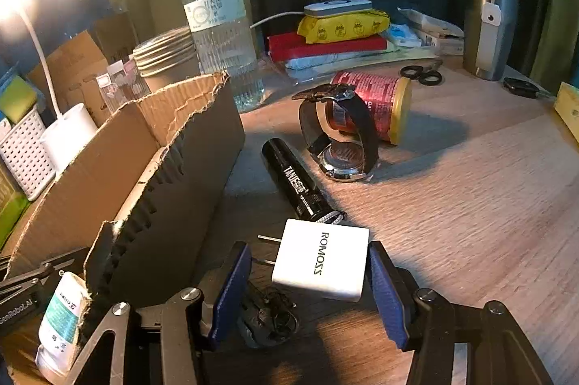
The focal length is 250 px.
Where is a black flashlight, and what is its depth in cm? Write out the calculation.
Location: (295, 182)
Opposite edges: (284, 197), (310, 176)
Apparent span = sqrt((310 - 284)^2 + (197 - 176)^2) = 33 px
Actual span ≈ 2.3 cm
Distance from the camera = focal length * actual span / apparent span = 250 * 2.3 / 33 = 17.4 cm
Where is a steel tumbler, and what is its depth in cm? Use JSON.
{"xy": [489, 28], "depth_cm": 22.0}
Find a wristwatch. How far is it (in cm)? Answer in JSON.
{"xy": [339, 142], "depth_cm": 19.9}
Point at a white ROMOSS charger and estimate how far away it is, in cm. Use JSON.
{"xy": [320, 266], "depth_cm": 10.7}
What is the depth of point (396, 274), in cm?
8.8
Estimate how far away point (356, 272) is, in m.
0.103
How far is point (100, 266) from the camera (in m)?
0.064
